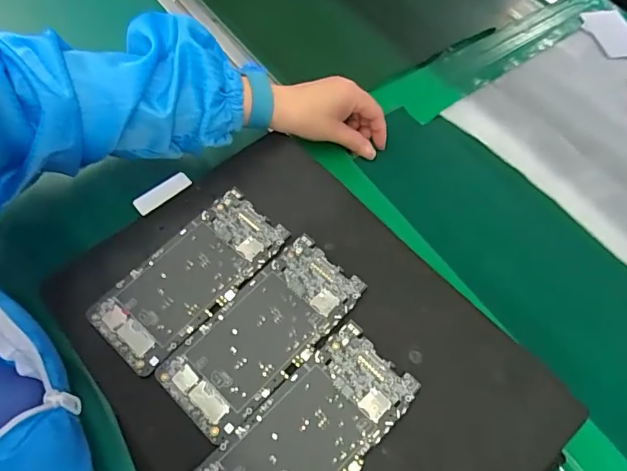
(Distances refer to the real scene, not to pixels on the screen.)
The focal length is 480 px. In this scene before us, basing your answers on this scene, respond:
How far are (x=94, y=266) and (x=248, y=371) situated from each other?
164 millimetres

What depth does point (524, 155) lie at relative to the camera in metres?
0.488

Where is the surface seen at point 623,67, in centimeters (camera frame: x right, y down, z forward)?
(36.0, -19.4, 55.2)

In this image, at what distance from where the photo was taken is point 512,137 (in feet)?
1.628

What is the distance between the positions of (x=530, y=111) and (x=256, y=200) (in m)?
0.316

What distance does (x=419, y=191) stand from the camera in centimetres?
48.0

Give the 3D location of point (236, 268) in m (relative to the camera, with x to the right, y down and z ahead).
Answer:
(-0.061, 0.027, 0.382)

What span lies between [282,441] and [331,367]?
5.9cm

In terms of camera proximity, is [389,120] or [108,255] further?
[389,120]

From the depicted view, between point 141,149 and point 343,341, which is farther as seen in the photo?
point 141,149

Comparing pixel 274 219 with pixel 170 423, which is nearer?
pixel 170 423

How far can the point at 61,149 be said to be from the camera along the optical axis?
364 mm

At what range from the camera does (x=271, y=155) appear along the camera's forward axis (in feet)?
1.435

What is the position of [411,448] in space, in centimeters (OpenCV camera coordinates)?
(6.6, 14.4, 32.1)

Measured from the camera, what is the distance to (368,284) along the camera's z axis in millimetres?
373

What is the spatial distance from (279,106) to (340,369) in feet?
0.791

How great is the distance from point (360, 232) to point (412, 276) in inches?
2.20

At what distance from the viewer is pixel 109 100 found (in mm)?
369

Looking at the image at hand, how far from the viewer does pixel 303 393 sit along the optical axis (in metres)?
0.334

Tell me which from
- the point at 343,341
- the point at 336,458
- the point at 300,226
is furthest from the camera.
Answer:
the point at 300,226

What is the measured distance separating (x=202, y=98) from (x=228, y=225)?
0.109 m

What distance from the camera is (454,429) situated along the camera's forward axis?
325 mm

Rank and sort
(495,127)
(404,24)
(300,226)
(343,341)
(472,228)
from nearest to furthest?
(343,341)
(300,226)
(472,228)
(495,127)
(404,24)
